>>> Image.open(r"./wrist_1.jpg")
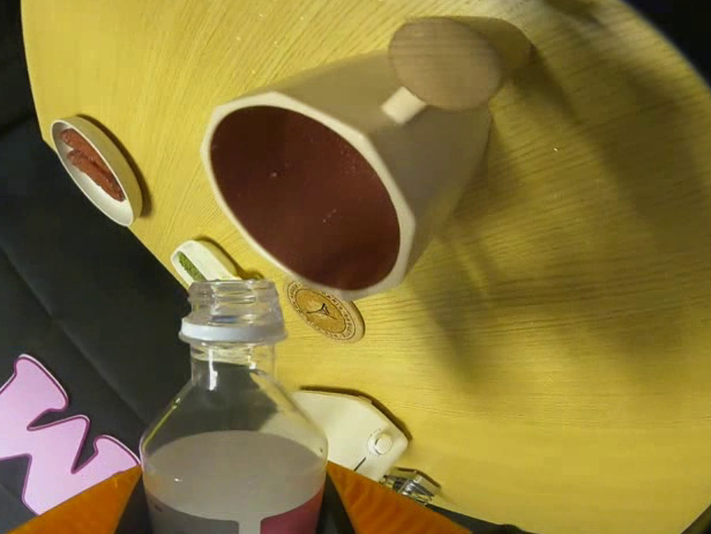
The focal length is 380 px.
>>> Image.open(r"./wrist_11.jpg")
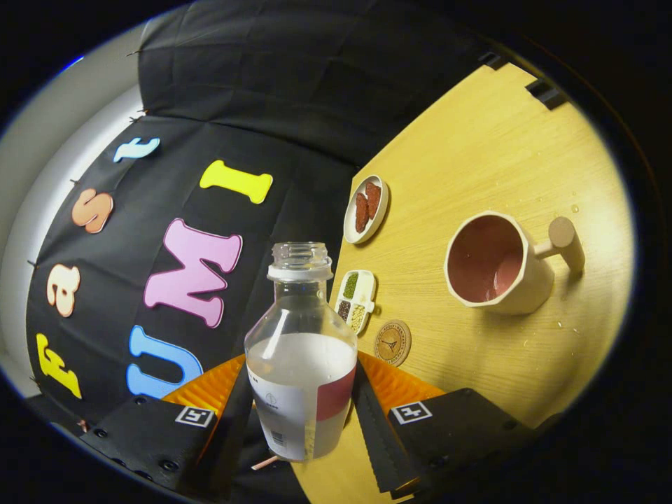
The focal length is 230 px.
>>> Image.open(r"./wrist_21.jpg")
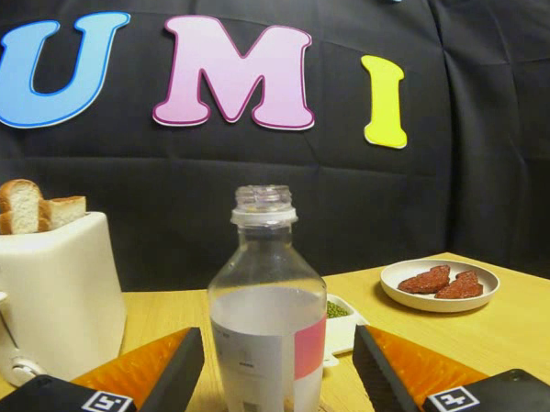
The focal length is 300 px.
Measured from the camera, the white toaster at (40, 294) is 14.6 cm away.
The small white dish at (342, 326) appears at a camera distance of 31.7 cm.
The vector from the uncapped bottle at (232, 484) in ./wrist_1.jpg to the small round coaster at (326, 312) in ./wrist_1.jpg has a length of 29.5 cm.
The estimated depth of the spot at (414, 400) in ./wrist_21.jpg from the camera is 6.9 cm.
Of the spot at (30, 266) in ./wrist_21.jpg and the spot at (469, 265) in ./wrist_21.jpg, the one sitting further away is the spot at (469, 265) in ./wrist_21.jpg.
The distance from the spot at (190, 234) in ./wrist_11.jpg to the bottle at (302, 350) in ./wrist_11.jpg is 74.6 cm.
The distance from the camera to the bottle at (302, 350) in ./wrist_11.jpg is 9.6 cm.
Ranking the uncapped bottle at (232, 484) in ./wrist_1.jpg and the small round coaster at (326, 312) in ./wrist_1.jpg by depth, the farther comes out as the small round coaster.
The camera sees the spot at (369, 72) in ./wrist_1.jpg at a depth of 12.4 cm.
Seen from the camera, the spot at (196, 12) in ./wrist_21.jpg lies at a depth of 50.6 cm.
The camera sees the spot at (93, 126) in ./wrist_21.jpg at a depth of 45.1 cm.
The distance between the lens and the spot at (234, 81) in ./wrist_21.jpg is 55.4 cm.
